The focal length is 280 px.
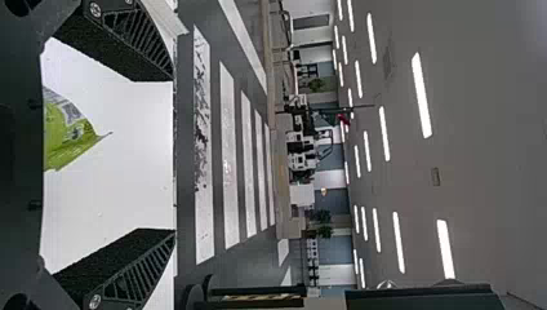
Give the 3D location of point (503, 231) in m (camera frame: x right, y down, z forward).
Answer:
(2.049, 0.709, 2.520)

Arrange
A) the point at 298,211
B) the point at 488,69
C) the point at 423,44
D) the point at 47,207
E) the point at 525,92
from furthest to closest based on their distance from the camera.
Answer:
the point at 298,211 > the point at 423,44 > the point at 488,69 > the point at 525,92 > the point at 47,207

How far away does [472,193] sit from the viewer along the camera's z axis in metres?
2.968

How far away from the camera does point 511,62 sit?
2244mm

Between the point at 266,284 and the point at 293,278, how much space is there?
3998 millimetres

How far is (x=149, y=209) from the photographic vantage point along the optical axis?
54.3 cm

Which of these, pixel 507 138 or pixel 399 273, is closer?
pixel 507 138

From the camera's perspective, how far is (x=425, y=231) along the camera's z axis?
14.580 ft

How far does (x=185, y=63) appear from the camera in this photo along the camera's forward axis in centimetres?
248.7

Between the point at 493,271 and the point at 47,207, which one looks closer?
the point at 47,207

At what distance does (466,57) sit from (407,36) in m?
1.903

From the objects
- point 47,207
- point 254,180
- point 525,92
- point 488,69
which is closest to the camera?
point 47,207

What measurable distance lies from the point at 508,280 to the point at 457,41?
2426 mm

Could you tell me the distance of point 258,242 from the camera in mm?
4613

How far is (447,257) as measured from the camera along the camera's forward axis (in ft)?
11.963

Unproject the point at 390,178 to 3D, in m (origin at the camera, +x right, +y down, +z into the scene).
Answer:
(2.558, 0.572, 6.373)

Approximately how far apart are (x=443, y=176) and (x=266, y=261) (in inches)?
126.90

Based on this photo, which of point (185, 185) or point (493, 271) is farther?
point (493, 271)

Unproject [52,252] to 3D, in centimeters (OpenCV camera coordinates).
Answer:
(-27.8, 12.2, 34.2)

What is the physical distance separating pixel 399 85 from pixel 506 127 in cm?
298.7

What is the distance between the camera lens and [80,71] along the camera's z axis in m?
0.414

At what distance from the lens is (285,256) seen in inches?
289.38

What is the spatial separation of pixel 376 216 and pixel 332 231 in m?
6.729
